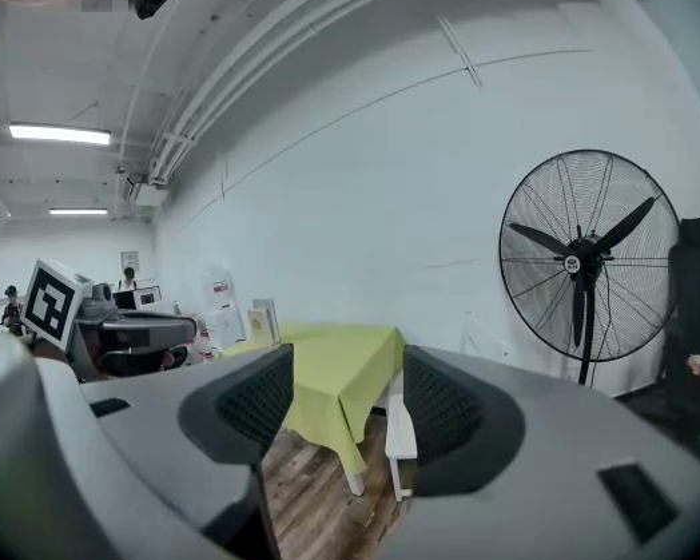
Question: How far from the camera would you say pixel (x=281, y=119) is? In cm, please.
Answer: Approx. 136.6 cm.

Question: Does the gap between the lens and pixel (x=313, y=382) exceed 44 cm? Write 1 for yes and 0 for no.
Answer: 1

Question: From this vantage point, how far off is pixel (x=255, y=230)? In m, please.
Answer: Approx. 1.735 m.

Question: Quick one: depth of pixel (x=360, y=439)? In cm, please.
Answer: Approx. 66.8 cm.

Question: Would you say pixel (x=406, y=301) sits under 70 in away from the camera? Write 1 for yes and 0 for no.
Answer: 1

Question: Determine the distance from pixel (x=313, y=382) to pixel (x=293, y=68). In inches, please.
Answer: Approx. 93.6 in.

